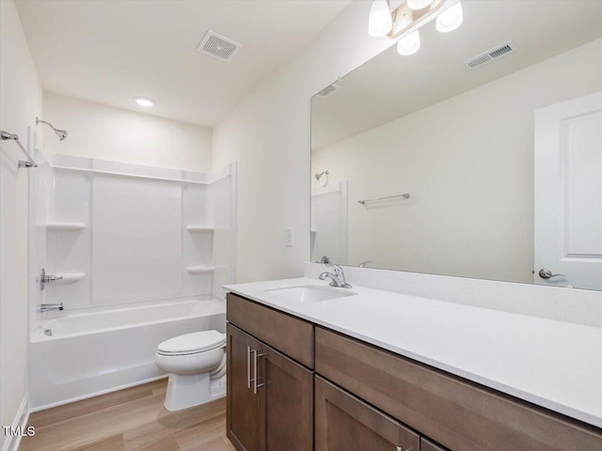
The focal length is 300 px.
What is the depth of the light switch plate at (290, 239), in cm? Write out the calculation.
Endpoints: (289, 228), (289, 247)
Real size ≈ 14.1 cm
Apparent size = 247 − 228 = 19 px
Depth = focal length × real size / apparent size = 300 × 14.1 / 19 = 222.6 cm
